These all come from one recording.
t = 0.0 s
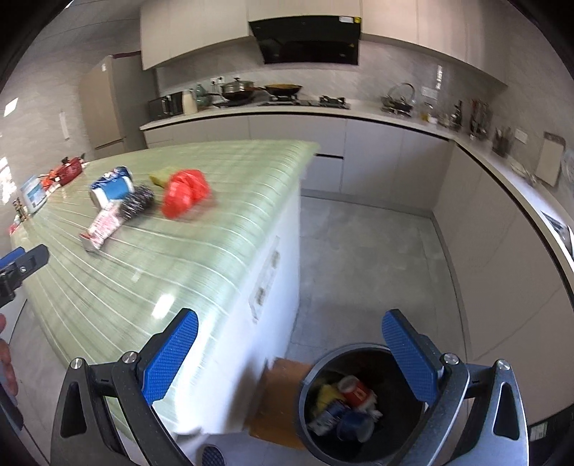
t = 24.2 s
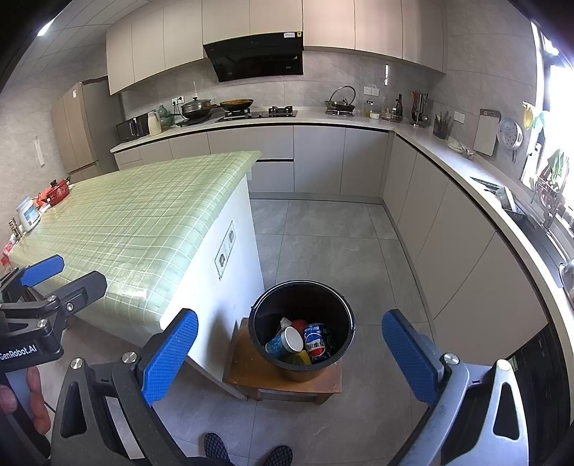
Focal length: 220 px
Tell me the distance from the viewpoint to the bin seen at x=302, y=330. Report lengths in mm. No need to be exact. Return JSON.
{"estimate_mm": 569}

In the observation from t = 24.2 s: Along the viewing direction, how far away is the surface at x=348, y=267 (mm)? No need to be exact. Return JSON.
{"estimate_mm": 1446}

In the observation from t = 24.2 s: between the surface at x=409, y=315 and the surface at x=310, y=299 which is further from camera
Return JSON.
{"estimate": "surface at x=409, y=315"}

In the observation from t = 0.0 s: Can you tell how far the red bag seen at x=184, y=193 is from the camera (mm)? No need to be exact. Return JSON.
{"estimate_mm": 305}

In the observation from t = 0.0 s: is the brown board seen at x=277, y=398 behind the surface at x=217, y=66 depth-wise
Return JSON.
{"estimate": false}

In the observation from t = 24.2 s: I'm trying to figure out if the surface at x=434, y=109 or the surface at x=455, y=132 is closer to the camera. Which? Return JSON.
{"estimate": "surface at x=455, y=132"}

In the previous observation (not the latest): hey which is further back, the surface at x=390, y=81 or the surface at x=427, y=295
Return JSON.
{"estimate": "surface at x=390, y=81"}

